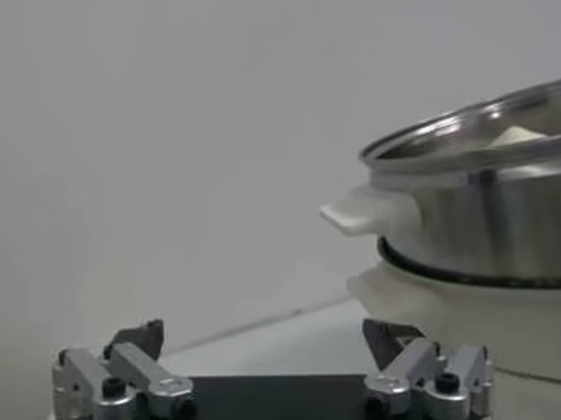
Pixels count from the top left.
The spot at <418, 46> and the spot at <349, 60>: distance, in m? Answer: 0.089 m
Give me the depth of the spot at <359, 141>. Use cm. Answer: Estimated at 66.8 cm.
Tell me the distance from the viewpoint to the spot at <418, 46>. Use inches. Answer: Maybe 25.7 in.
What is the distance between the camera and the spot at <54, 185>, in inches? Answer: 24.9 in or so.
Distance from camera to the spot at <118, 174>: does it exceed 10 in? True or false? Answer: True
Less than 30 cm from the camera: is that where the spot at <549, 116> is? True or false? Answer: False
